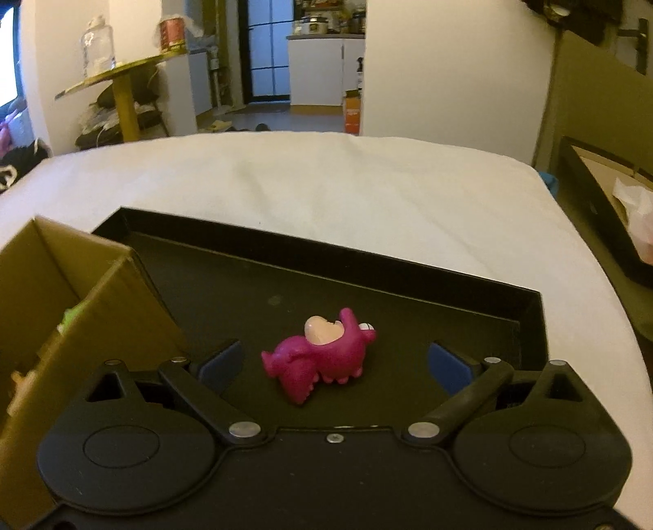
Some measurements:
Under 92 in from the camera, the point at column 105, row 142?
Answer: Yes.
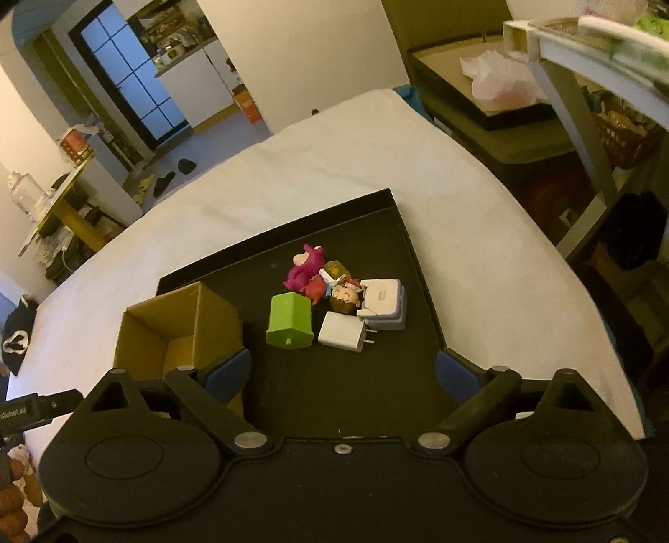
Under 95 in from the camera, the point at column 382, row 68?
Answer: Yes.
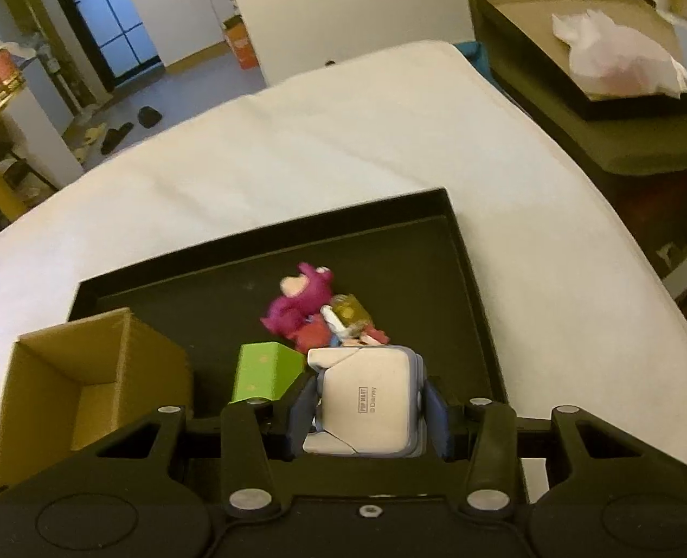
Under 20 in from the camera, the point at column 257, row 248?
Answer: Yes.
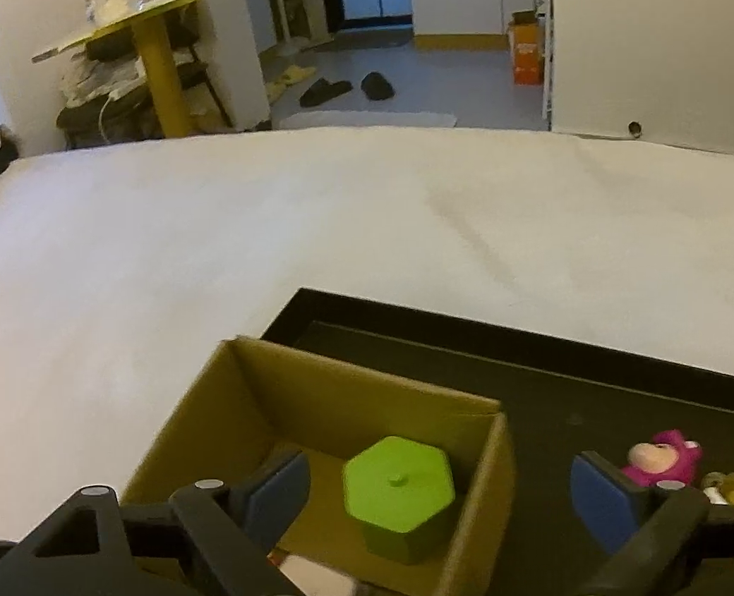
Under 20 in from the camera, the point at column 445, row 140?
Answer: No.
